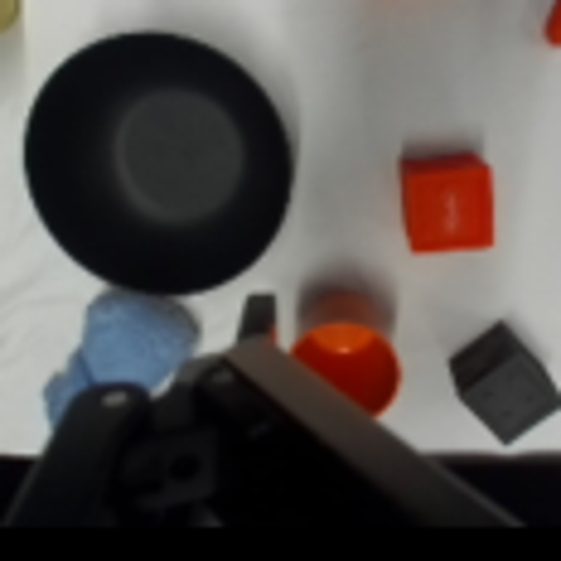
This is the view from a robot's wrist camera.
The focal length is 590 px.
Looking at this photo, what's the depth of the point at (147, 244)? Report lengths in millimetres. Approximately 451 millimetres
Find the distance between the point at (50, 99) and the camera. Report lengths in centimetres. Approximately 38.3 centimetres
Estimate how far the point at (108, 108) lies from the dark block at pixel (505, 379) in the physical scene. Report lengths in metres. Approximately 0.354 metres
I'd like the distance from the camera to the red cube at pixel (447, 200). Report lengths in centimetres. Approximately 38.8 centimetres
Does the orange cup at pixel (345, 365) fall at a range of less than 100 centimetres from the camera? Yep
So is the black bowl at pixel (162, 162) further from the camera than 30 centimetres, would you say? Yep
